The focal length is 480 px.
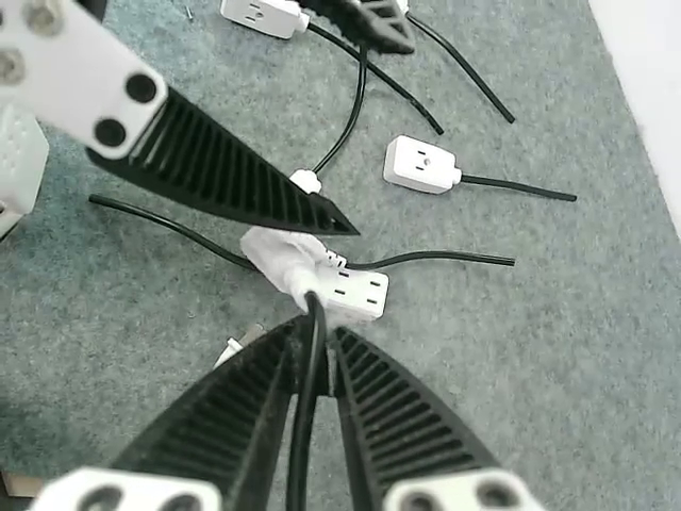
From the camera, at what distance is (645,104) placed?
1.514ft

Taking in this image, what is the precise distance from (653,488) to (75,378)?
0.436 m

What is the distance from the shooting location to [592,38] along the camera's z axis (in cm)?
46.7

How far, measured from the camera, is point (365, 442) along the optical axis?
93 millimetres

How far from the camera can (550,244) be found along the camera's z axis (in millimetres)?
398

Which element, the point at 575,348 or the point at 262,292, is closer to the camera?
the point at 262,292

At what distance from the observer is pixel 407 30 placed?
0.430 feet

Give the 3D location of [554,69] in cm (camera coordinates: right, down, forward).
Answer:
(18.6, -17.0, 43.9)

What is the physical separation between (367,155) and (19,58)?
0.277m

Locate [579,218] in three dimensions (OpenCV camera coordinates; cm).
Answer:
(19.8, -3.2, 41.6)

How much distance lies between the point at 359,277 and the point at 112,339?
14.7 cm

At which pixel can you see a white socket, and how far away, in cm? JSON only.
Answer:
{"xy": [361, 291], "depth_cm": 30.6}

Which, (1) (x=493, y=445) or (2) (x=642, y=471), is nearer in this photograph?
(1) (x=493, y=445)

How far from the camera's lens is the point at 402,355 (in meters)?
0.329

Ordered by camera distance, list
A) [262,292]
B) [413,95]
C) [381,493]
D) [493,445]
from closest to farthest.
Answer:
[381,493], [262,292], [493,445], [413,95]

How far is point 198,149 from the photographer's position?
0.112 metres

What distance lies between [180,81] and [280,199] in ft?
0.731

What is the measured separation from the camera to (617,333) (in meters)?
0.407
